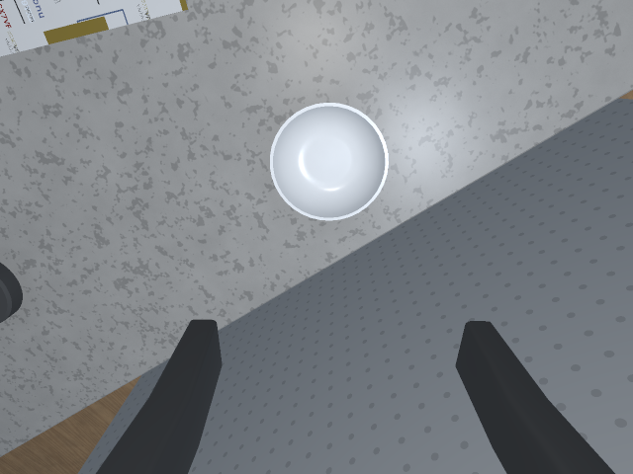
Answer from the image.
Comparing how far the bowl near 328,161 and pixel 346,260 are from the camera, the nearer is the bowl near 328,161.
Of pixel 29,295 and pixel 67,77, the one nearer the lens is pixel 67,77.
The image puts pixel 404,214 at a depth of 40.2 centimetres.
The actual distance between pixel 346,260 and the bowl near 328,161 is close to 44.0 centimetres.
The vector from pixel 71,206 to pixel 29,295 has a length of 14.2 centimetres.
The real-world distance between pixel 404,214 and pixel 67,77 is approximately 35.6 centimetres.
